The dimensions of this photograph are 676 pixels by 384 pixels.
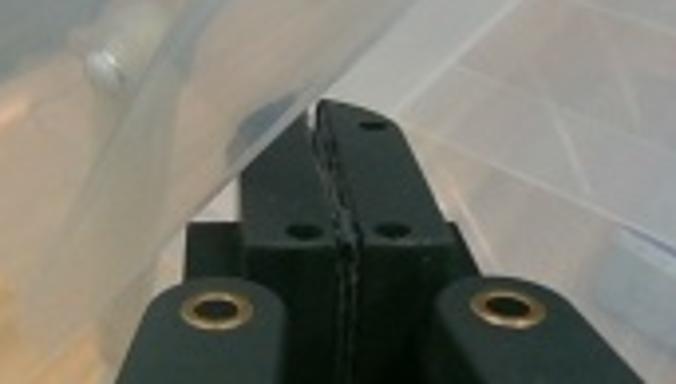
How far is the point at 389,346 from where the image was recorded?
0.296ft

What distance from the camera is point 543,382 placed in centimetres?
7.0

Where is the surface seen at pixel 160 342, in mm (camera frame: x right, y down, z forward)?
(-15, 13, 73)

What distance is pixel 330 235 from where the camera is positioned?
0.089m

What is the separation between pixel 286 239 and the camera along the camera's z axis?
0.088m

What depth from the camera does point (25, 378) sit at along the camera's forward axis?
32.4 cm

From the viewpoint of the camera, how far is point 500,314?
0.082 meters

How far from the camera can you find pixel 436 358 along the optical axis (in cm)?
8.0

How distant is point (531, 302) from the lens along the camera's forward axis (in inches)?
3.23

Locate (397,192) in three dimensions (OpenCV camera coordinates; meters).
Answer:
(0.006, 0.000, 0.099)

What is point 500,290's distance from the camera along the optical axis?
8.3 cm
